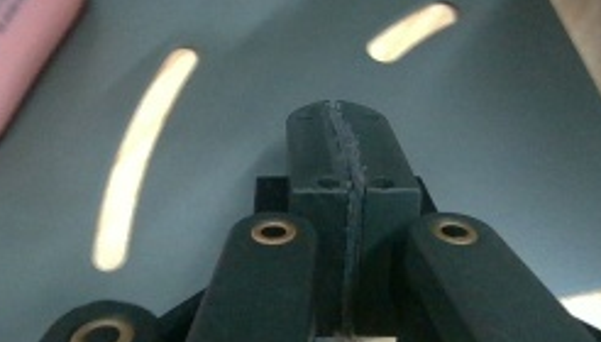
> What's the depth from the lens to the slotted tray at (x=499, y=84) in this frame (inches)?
about 4.7 in
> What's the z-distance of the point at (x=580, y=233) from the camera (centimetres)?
about 10.5 cm
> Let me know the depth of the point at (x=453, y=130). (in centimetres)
about 11.5 cm
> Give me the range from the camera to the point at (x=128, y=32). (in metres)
about 0.131 m
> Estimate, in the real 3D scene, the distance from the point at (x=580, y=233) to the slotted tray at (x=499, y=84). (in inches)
about 1.4 in
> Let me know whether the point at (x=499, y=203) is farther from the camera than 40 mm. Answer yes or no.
yes
